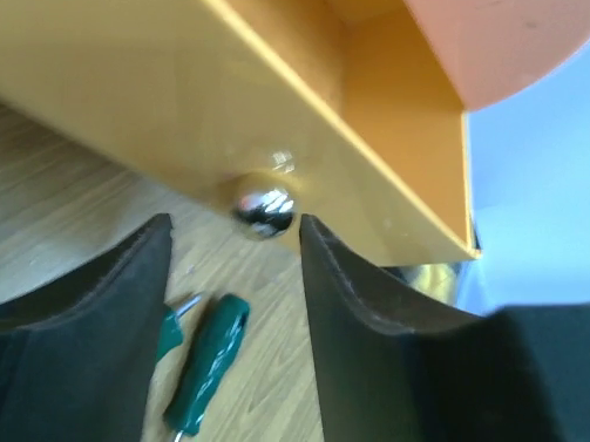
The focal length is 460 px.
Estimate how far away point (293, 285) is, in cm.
39.0
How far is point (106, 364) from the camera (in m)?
0.084
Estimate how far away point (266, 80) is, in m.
0.102
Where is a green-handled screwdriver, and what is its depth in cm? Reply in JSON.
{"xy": [216, 347], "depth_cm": 28.1}
